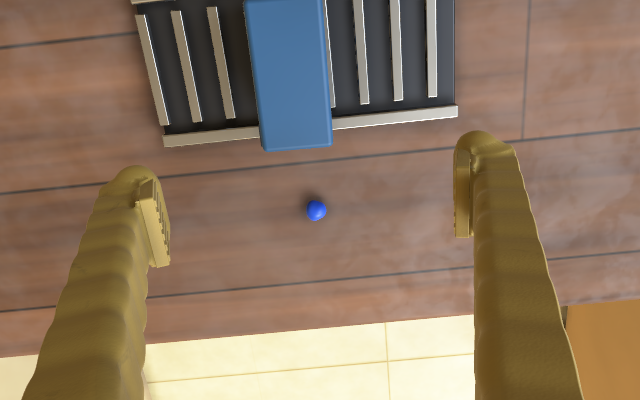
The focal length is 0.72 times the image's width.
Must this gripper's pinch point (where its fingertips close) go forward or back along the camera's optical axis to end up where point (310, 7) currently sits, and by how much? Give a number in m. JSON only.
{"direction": "forward", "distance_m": 0.057}

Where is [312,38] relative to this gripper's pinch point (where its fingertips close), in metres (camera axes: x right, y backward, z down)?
(0.001, -0.063, -0.096)

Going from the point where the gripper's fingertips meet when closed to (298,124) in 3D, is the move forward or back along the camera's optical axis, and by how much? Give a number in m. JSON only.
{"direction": "forward", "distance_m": 0.083}

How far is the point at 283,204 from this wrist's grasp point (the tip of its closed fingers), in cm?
19.0

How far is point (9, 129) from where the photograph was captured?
39.4 cm

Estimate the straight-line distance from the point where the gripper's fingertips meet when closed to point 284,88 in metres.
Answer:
0.102

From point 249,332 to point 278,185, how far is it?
16.2 centimetres

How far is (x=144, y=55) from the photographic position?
0.356 meters

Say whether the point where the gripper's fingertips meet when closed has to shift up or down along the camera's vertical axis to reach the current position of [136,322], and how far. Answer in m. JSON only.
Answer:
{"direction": "down", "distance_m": 0.042}

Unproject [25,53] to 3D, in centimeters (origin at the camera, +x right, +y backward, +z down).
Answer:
(-23.5, -37.2, -11.7)

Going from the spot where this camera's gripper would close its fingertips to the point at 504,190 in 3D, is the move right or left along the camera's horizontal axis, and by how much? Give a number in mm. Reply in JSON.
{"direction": "right", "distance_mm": 72}

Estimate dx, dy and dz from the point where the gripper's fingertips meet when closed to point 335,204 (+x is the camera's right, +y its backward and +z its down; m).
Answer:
(0.020, -0.188, 0.011)

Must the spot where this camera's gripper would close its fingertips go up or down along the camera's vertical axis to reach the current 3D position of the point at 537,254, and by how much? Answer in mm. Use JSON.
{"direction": "down", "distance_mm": 21}

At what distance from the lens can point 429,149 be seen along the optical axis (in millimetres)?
404

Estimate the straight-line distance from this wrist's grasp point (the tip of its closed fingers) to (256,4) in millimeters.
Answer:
132

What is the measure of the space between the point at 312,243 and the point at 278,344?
116.6 cm

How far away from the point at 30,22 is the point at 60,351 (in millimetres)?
353

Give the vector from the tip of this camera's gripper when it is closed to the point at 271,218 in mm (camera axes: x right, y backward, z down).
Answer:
(-38, -192, 24)

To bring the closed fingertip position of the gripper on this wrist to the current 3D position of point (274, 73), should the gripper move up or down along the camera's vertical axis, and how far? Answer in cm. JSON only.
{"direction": "up", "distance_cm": 7.6}

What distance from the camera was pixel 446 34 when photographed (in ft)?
1.179
